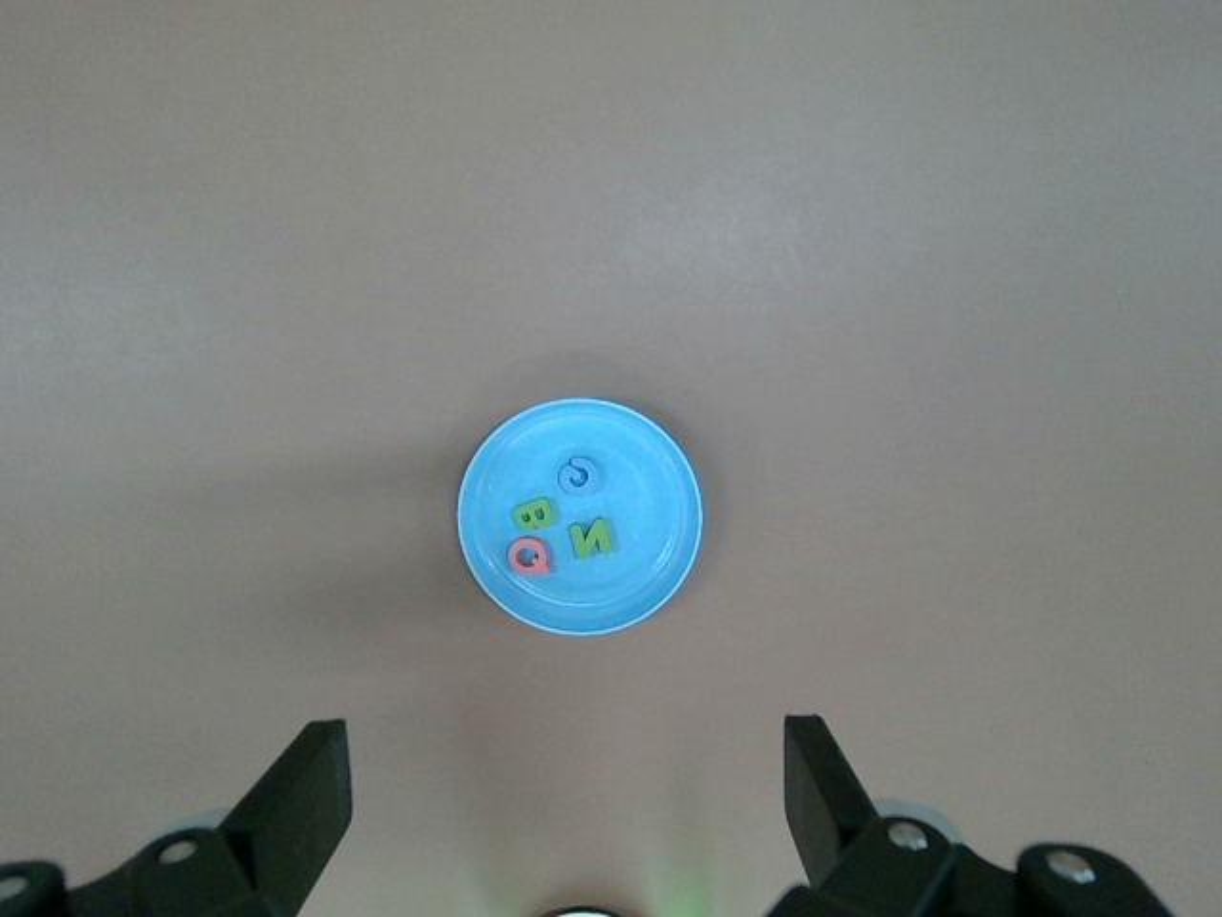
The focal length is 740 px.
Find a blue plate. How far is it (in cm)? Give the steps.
Pixel: (579, 497)
Opposite edges: (459, 517), (701, 517)
Size in pixels = 701 − 459 = 242 px
True size ≈ 19.7 cm
Depth = focal length × true size / size in pixels = 740 × 19.7 / 242 = 60.2 cm
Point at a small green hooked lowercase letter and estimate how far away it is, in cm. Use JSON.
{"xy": [596, 539], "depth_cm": 61.6}
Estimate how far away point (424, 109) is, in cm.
56.4
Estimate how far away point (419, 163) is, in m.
0.571
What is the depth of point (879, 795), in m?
0.670
